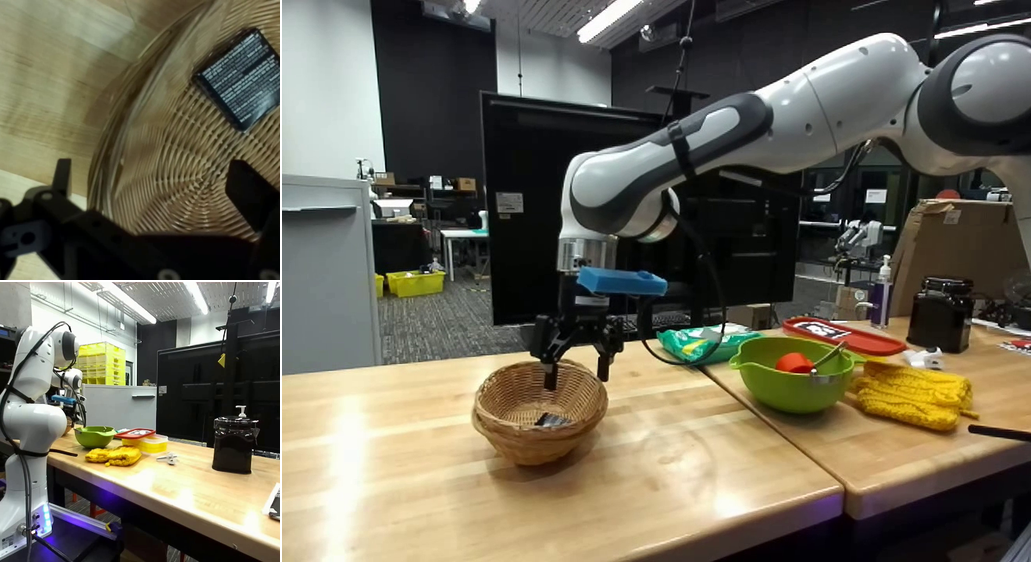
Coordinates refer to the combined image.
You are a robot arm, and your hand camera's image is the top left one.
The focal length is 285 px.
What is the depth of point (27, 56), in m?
0.19
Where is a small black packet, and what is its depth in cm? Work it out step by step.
Pixel: (249, 79)
Endpoints: (222, 51), (271, 110)
Span in the image = √((271 - 222)² + (110 - 51)²) = 77 px
Real span ≈ 5.5 cm
Distance = focal length · real span / span in the image = 285 · 5.5 / 77 = 20.4 cm
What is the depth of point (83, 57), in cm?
19.7
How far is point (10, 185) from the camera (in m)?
0.21
